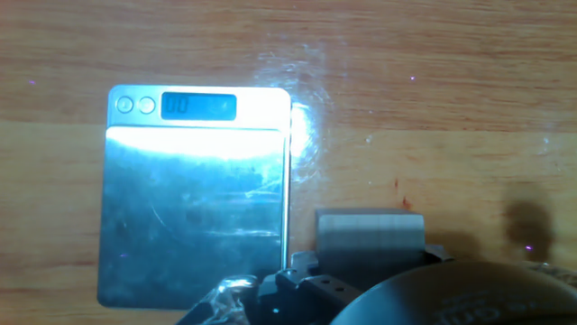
depth from camera for the spot at pixel x=421, y=144
Use centimeters. Number only.
=> 24.3
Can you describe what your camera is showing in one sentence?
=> A silver digital scale with a small display lies on a table, with a grey block-shaped part and part of a gripper at the bottom edge.
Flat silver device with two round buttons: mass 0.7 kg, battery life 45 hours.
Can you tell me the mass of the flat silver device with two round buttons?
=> 0.7 kg
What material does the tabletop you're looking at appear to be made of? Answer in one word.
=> Wood
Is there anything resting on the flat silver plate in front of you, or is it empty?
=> It's empty
How far is the scale at x=195, y=212 from me, looking through this camera, in centimeters? Number only.
=> 22.9
